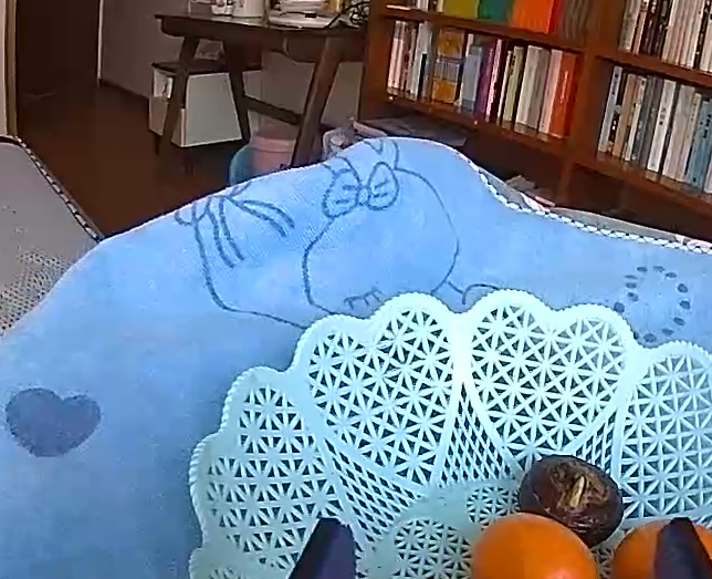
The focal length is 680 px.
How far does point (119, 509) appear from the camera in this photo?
0.211m

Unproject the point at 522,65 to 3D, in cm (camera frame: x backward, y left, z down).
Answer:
(-164.7, -40.3, -58.0)

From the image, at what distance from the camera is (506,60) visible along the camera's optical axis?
168.8cm

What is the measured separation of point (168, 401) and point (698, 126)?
4.459ft

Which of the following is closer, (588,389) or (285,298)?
(588,389)

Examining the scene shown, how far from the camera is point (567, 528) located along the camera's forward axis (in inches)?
8.61

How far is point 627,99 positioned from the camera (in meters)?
1.416

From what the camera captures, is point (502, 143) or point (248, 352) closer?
point (248, 352)

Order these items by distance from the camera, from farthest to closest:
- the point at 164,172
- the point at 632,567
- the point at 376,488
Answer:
the point at 164,172 → the point at 376,488 → the point at 632,567

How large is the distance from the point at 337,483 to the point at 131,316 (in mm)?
116

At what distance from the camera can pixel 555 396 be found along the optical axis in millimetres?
277

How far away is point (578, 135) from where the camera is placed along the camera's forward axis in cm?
151.0

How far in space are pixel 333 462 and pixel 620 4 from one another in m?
1.444

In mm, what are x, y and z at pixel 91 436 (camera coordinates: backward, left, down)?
(-226, 96, 49)

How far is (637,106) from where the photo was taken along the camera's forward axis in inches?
55.19

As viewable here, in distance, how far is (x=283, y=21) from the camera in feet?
6.772

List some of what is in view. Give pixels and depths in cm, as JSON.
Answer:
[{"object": "bookshelf", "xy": [684, 82], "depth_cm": 129.2}, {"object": "pale green lattice basket", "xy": [331, 436], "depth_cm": 25.4}]

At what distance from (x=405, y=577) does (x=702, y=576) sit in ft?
0.509
